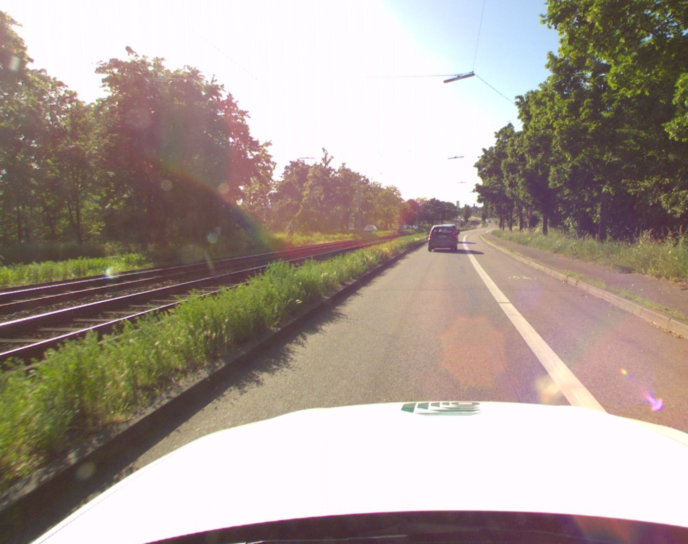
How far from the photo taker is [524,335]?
20.5ft

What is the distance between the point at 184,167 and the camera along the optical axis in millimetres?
33392

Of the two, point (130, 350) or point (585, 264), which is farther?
point (585, 264)

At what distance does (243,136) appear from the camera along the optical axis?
3479 cm

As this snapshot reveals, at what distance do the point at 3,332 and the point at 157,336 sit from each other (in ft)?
12.6

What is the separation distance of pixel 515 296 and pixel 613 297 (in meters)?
1.92

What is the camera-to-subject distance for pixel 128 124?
29062 mm

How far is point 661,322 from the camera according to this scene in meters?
6.66

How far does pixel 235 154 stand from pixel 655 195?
24.9 metres

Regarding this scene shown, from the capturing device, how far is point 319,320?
8.01 m

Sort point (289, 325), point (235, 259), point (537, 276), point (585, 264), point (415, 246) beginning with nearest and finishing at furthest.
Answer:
point (289, 325), point (537, 276), point (585, 264), point (235, 259), point (415, 246)

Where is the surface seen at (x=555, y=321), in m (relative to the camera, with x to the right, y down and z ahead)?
(3.28, 0.78, 7.03)

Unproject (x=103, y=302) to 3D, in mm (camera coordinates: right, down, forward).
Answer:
(-4142, 478, 9687)

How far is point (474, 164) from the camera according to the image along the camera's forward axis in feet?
136

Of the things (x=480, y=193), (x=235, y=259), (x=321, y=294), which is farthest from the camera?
(x=480, y=193)

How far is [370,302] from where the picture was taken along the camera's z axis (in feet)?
31.2

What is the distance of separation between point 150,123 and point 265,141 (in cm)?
857

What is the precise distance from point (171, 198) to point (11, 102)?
9.71m

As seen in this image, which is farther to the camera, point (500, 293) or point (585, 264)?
point (585, 264)

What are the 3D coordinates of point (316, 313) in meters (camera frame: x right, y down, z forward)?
(-0.37, 0.67, 8.55)

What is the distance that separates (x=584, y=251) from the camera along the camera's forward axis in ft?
57.4

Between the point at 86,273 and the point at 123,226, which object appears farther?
the point at 123,226

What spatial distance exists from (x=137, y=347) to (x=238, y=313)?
5.03ft
